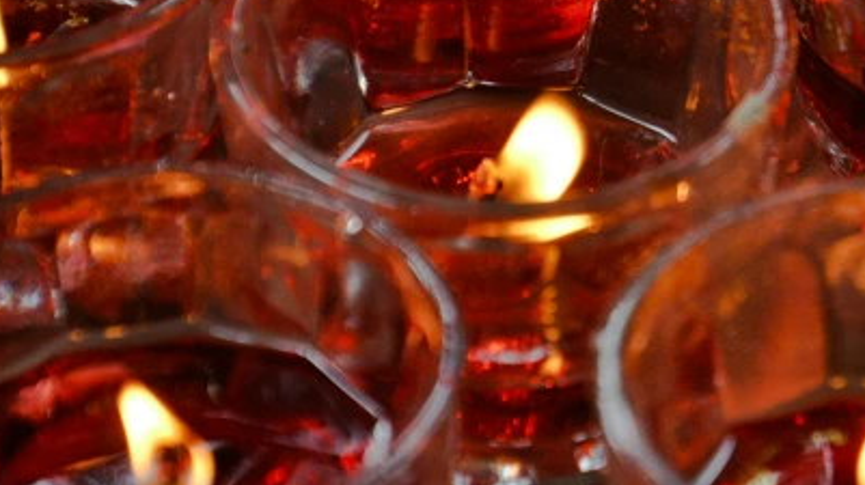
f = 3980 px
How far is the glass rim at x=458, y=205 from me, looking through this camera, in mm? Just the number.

403

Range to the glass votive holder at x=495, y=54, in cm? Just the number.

47.4

